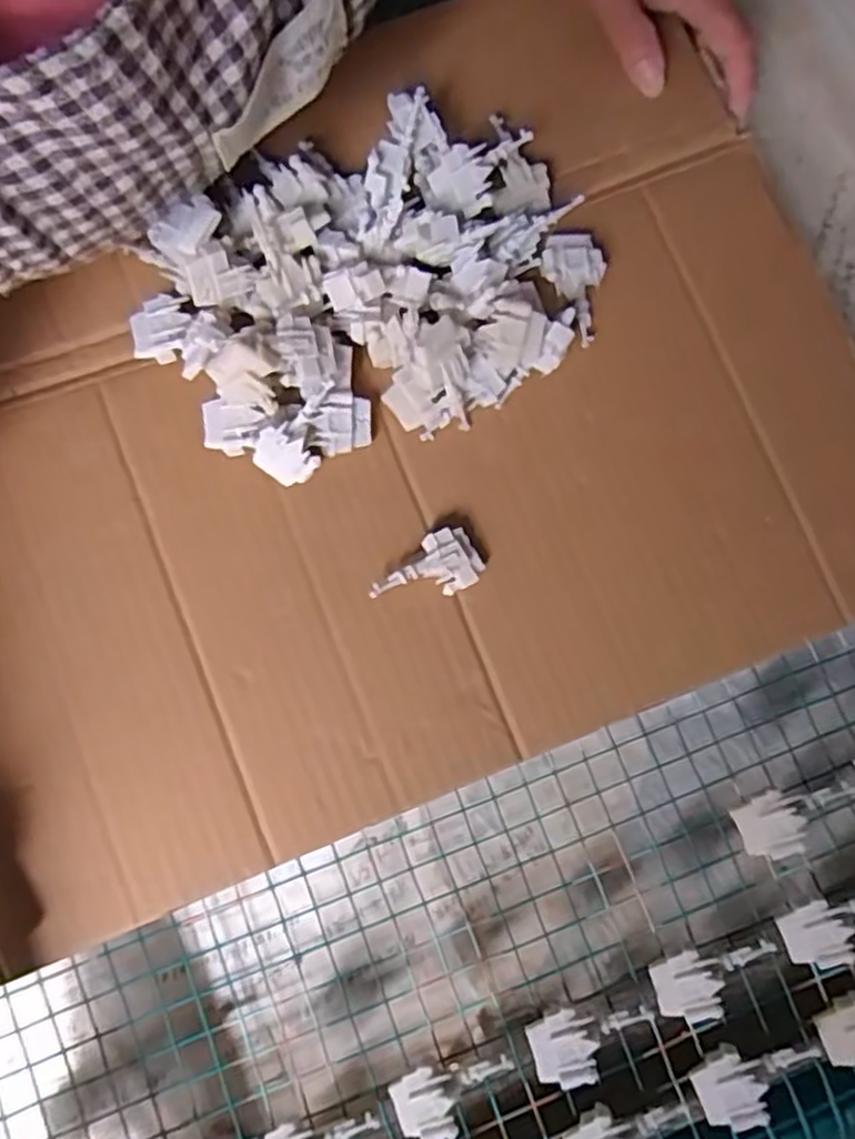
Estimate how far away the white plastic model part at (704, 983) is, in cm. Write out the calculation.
Edge pixels: (649, 972), (777, 950)
Real size ≈ 5.8 cm
Size in the image = √((777 − 649)² + (972 − 950)²) = 130 px
Focal length ≈ 760 px
Distance = focal length × real size ÷ size in the image = 760 × 5.8 ÷ 130 = 33.9 cm
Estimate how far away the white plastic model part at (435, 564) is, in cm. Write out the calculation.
Edge pixels: (369, 597), (472, 541)
Real size ≈ 5.4 cm
Size in the image = √((472 − 369)² + (597 − 541)²) = 117 px
Distance = focal length × real size ÷ size in the image = 760 × 5.4 ÷ 117 = 35.1 cm
